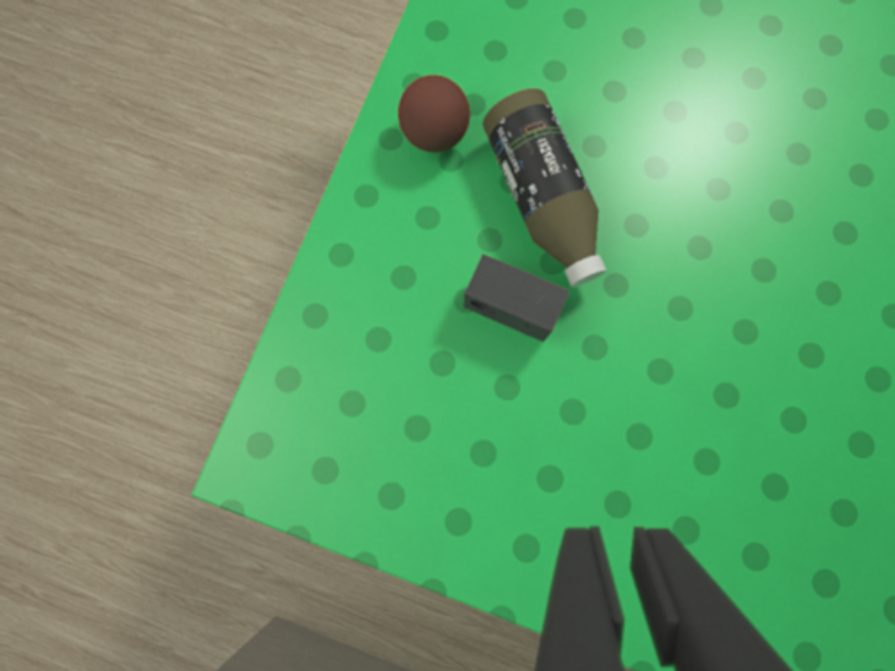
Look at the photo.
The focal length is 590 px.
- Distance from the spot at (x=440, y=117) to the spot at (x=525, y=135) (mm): 69
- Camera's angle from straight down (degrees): 11
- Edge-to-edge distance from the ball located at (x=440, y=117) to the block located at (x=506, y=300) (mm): 102
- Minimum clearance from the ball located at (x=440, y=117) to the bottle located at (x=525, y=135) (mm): 11
